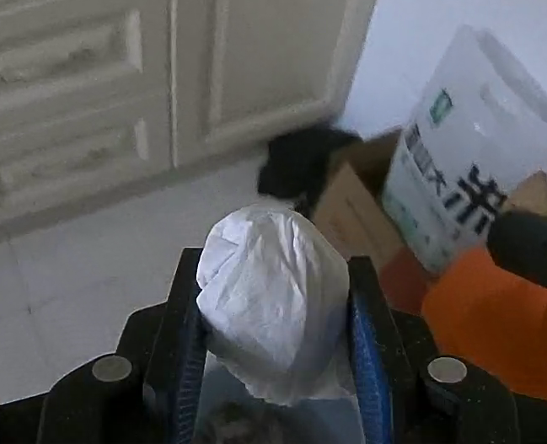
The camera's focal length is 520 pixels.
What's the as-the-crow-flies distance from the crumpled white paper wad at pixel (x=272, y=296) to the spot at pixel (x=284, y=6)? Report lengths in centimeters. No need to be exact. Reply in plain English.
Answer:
Close to 80 cm.
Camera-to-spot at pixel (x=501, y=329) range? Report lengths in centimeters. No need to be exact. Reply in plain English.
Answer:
59 cm.
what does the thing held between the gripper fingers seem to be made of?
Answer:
thin crumpled paper or tissue
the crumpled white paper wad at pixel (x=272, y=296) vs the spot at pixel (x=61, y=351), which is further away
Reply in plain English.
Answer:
Farther: the spot at pixel (x=61, y=351)
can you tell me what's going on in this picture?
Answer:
a black gripper is holding a crumpled white wad above a pale floor, with cream cabinets, an open cardboard box, a white package with dark lettering and something orange around it.
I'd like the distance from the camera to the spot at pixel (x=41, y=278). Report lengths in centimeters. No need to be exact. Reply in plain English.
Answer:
I'd estimate 93 cm.
